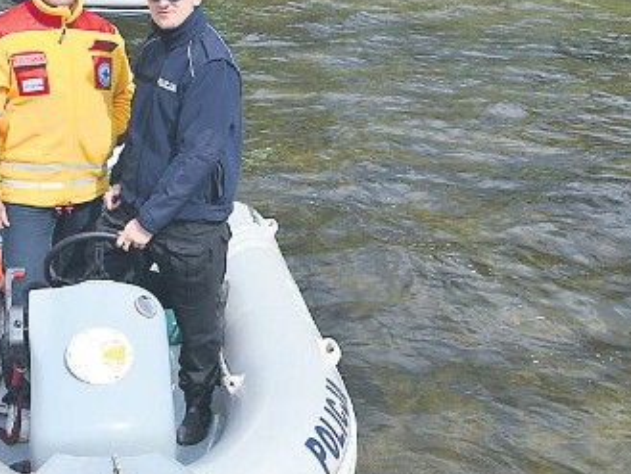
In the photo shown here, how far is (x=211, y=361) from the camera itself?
4503 mm

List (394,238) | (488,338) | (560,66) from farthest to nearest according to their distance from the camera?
(560,66), (394,238), (488,338)

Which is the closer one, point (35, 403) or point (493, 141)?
point (35, 403)

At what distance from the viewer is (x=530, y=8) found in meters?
19.4

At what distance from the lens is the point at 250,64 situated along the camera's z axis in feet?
46.0

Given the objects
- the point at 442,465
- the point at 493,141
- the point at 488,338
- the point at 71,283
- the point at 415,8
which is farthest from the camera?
the point at 415,8

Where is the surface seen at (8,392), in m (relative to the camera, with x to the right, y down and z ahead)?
(-1.37, 0.69, 4.55)

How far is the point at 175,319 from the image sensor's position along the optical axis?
469cm

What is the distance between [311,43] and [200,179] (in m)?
11.9

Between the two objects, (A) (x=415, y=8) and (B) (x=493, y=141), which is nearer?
(B) (x=493, y=141)

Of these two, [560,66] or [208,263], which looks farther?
[560,66]

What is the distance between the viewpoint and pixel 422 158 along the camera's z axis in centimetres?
1024

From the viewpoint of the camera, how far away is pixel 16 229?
453 cm

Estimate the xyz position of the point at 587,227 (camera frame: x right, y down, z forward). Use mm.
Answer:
(2202, -77, 8599)

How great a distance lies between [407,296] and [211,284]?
3003 millimetres

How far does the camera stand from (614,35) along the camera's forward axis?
17046mm

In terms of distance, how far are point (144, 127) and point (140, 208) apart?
41cm

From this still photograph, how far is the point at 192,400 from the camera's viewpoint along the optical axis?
4.53 meters

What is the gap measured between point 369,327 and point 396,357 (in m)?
0.44

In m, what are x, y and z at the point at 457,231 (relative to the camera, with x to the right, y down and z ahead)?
(1.13, -0.05, 8.43)

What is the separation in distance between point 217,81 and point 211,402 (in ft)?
5.04

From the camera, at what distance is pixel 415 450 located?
17.7 feet

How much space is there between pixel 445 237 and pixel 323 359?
148 inches
